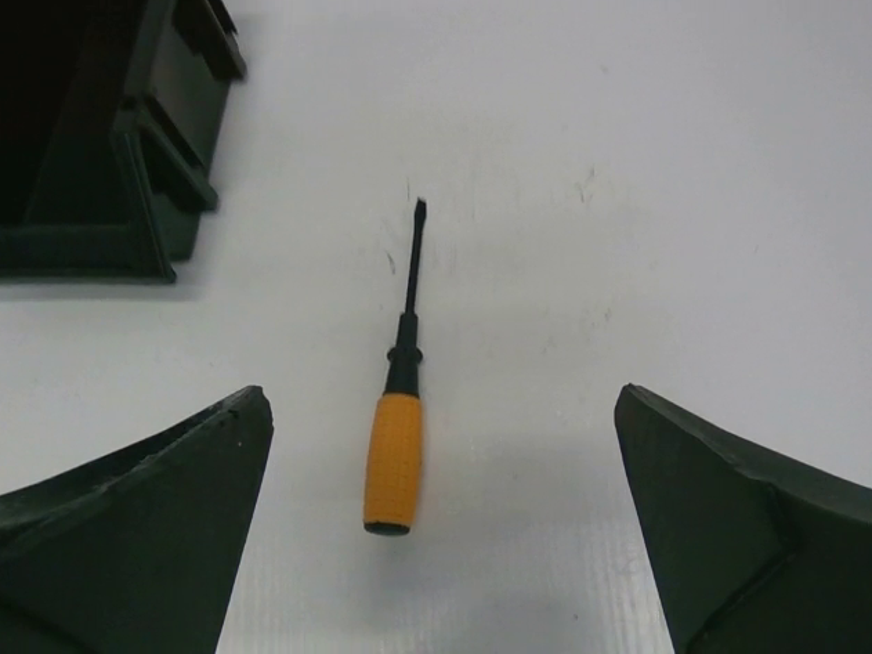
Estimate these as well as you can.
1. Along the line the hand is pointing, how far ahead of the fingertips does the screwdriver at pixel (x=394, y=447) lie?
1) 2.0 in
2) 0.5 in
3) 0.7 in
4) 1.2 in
4
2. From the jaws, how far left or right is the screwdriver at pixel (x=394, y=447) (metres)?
Left by 0.020 m
